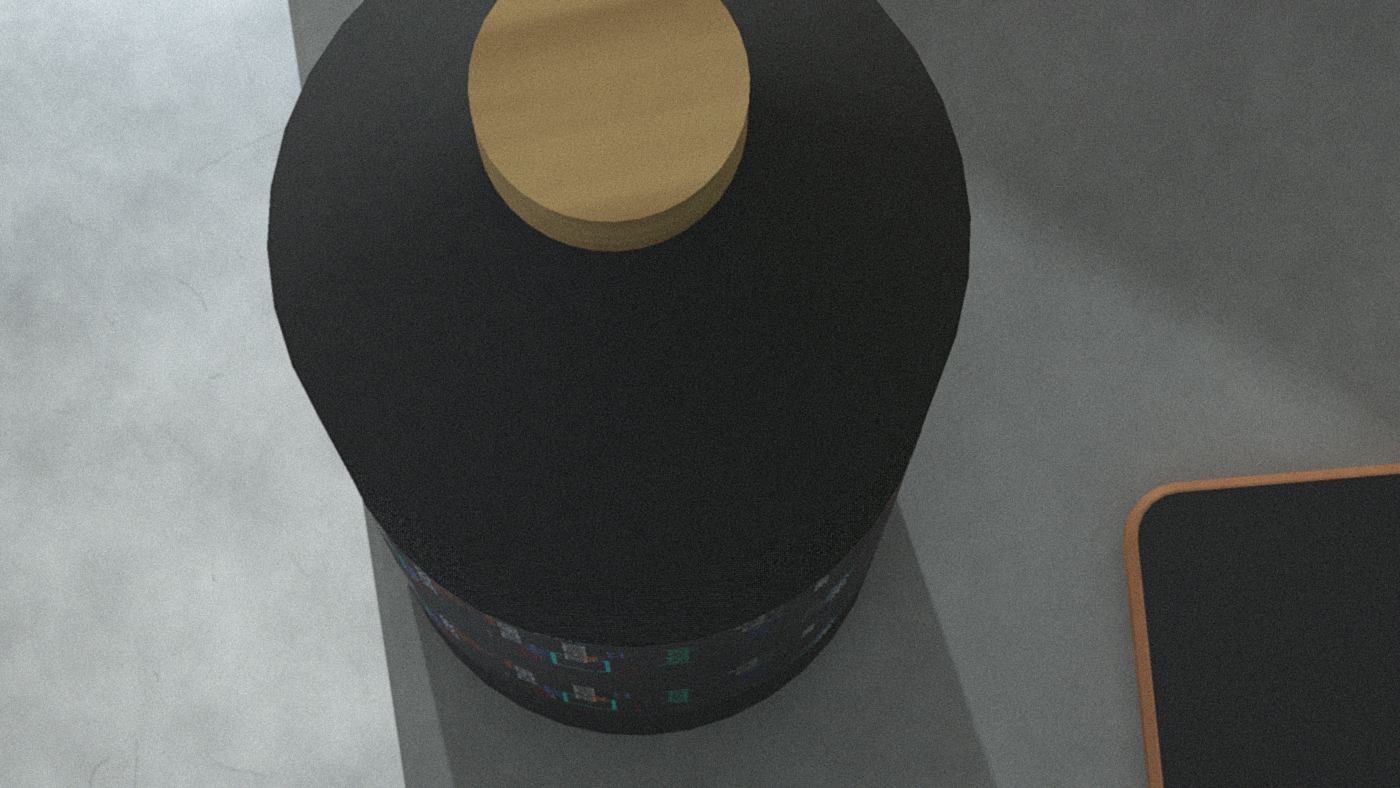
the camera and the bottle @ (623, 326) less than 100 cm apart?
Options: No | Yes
Yes

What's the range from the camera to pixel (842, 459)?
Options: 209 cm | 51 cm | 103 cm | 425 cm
51 cm

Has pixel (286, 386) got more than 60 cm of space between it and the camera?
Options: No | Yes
Yes

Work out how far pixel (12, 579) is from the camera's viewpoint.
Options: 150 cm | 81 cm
150 cm

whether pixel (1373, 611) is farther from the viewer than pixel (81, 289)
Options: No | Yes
No

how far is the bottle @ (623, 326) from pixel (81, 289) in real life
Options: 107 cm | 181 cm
107 cm

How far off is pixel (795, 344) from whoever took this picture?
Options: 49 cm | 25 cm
49 cm

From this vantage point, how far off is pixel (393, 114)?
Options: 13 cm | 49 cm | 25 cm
49 cm

